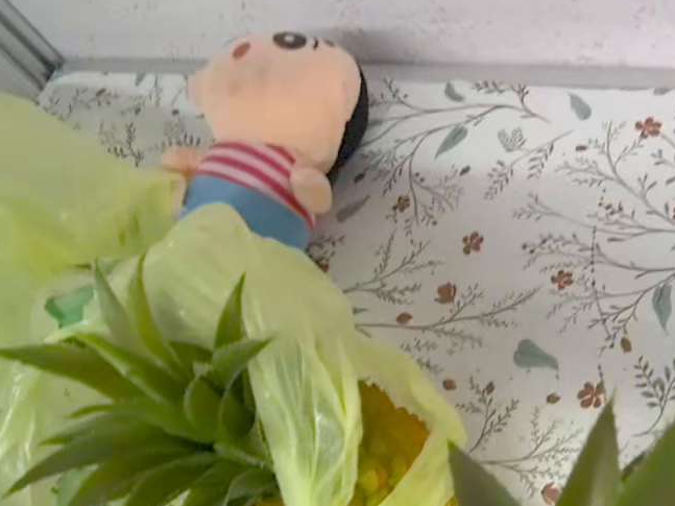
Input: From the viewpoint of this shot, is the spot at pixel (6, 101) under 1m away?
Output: yep
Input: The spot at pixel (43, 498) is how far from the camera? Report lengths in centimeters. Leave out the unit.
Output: 29.2
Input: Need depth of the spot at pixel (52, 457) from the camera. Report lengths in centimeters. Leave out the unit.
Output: 27.6
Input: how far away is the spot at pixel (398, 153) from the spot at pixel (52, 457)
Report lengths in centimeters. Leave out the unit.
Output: 35.8
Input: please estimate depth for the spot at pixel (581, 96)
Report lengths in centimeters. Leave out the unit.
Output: 51.7
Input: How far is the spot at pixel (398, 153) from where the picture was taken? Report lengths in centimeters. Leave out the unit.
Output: 57.2
